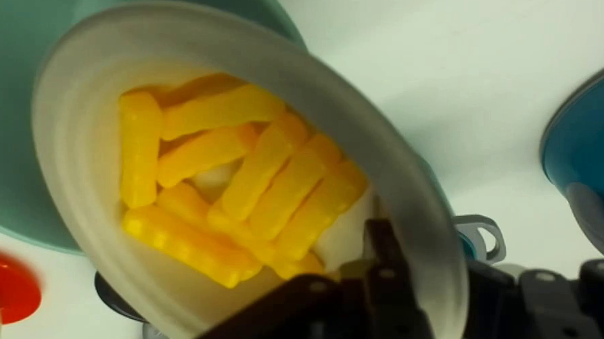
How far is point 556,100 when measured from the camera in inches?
13.56

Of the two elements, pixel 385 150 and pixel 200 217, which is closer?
pixel 385 150

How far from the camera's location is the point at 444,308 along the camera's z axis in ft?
0.384

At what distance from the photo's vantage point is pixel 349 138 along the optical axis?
126 millimetres

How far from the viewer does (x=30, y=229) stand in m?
0.241

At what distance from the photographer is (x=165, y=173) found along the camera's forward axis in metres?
0.186

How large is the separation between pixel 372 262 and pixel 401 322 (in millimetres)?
42

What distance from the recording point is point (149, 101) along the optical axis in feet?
0.551

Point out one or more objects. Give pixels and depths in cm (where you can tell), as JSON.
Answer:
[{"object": "tilted plate", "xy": [78, 149], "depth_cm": 17.4}, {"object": "fries", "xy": [262, 169]}]

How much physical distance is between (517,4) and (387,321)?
249 mm

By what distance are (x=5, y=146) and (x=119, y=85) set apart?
0.400 ft

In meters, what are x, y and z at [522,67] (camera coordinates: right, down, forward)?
(0.140, -0.065, 0.321)

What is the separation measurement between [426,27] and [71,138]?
20.6 centimetres

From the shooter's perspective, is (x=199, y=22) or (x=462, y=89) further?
(x=462, y=89)

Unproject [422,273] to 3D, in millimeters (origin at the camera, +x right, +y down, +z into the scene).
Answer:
(32, 28, 133)

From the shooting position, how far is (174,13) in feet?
0.411

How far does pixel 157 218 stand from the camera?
0.192 metres

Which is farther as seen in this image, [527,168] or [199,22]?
[527,168]
